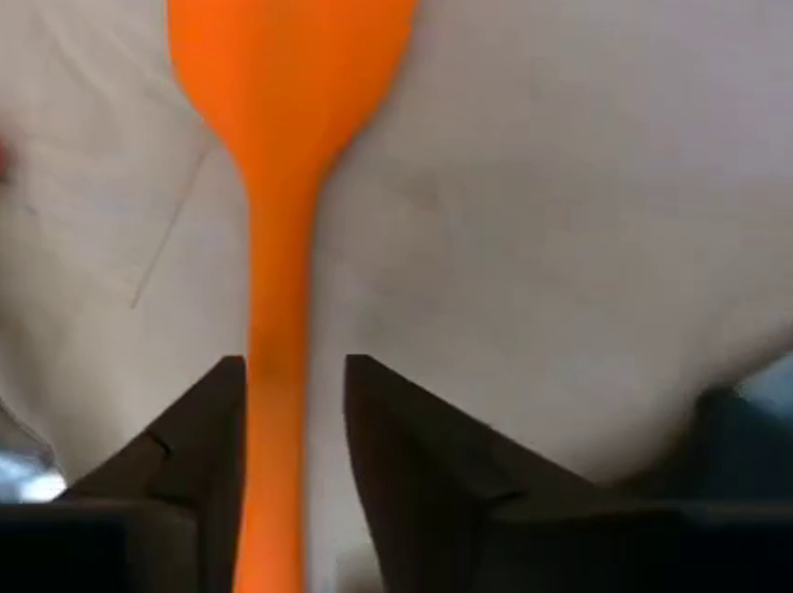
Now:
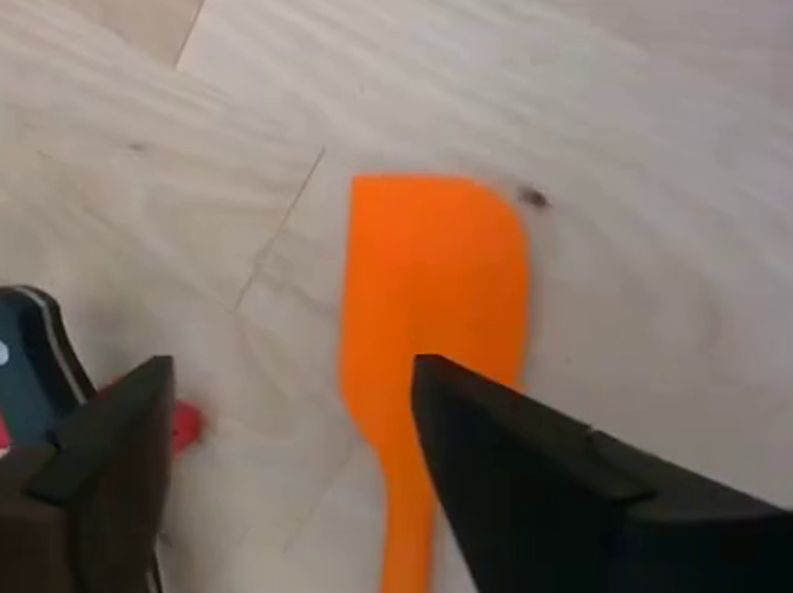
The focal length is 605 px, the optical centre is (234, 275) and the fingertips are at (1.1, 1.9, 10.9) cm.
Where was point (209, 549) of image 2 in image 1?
[42, 314]
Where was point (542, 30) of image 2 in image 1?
out of view
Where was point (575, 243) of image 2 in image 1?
out of view
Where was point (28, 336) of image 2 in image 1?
out of view
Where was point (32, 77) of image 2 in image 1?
out of view
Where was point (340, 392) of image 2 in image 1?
[177, 80]
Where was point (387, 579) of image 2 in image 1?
[259, 319]
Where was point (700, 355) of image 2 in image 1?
out of view
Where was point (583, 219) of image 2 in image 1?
out of view
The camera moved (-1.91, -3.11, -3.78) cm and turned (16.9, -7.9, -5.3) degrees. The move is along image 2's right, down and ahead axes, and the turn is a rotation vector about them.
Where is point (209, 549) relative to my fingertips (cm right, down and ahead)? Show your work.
Match in image 1: (42, 314)
Lens distortion: small
With the camera's turn undone = (42, 314) rotated by (-16.9, 7.9, 5.3) degrees = (111, 482)
Disparity in x = 111 - 209 = -98 px
Pixels from centre = 111 - 234 = -123 px
Depth = (focal length * move right - pixels from centre * move ahead) / disparity = (605 * (-1.91) - (-123) * (-3.78)) / (-98) = (-1155.55 - 464.94) / (-98) = -1620.49 / (-98) = 16.5 cm
Right of the camera = (x - centre x) * depth / focal length = (209 - 234) * 16.5 / 605 = -0.7 cm
Down from the camera = (y - centre y) * depth / focal length = (549 - 275) * 16.5 / 605 = 7.5 cm
Offset = (right, down, depth) - fingertips = (-0.7, 7.5, 16.5) - (1.1, 1.9, 10.9) = (-1.8, 5.6, 5.6) cm
Is that point where the fingertips would close? no
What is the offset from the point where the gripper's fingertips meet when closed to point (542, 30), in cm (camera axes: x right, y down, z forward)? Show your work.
Match in image 1: out of view, so can't triangulate
Depth by eye ~ 12.3 cm
Right of the camera = (x - centre x) * depth / focal length = (542 - 234) * 12.3 / 605 = 6.3 cm
Down from the camera = (y - centre y) * depth / focal length = (30 - 275) * 12.3 / 605 = -5.0 cm
Offset = (right, down, depth) - fingertips = (6.3, -5.0, 12.3) - (1.1, 1.9, 10.9) = (5.2, -6.9, 1.4) cm
Is that point where the fingertips would close? no
